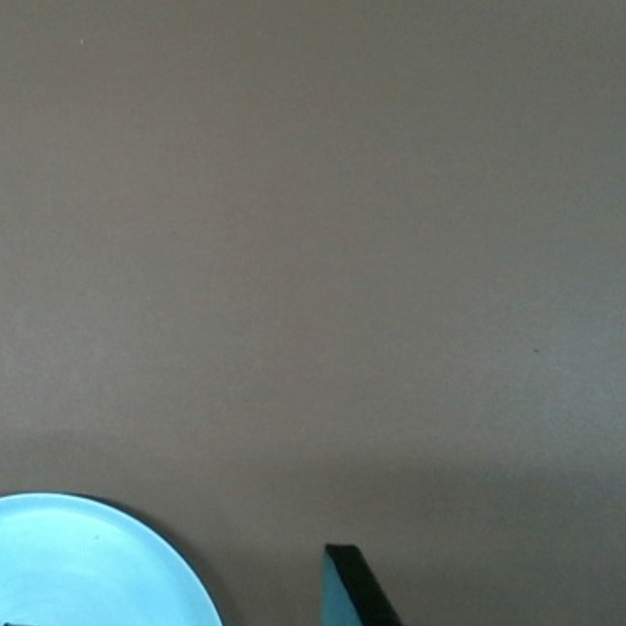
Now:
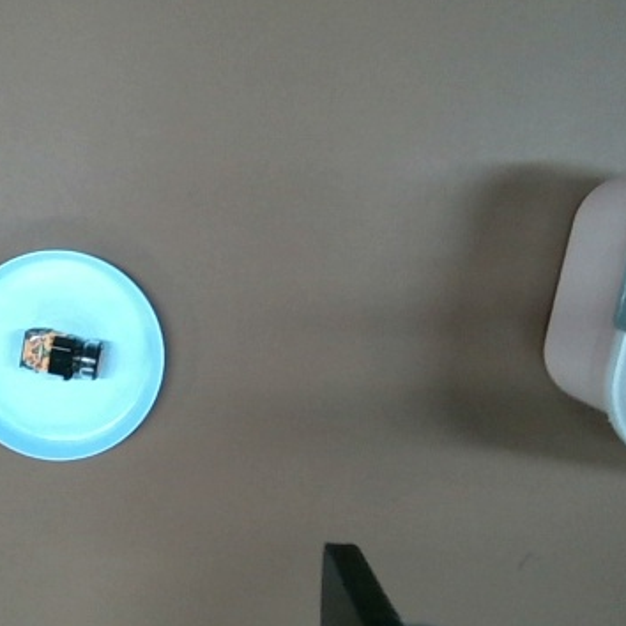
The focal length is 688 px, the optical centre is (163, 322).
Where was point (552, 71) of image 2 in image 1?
out of view
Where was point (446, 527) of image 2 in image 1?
out of view
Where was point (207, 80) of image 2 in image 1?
[331, 229]
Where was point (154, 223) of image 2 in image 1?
[231, 456]
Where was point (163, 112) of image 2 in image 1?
[257, 274]
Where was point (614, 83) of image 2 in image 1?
out of view
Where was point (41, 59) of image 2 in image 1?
[69, 183]
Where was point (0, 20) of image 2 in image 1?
[14, 125]
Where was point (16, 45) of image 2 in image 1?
[33, 161]
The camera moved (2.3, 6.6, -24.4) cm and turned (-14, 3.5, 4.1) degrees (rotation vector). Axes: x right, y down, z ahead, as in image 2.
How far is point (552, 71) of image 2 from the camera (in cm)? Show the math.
Same point in image 1: out of view, so can't triangulate
Depth by eye ≈ 58.3 cm
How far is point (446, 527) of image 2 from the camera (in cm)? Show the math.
Same point in image 1: out of view, so can't triangulate
Depth by eye ≈ 63.2 cm
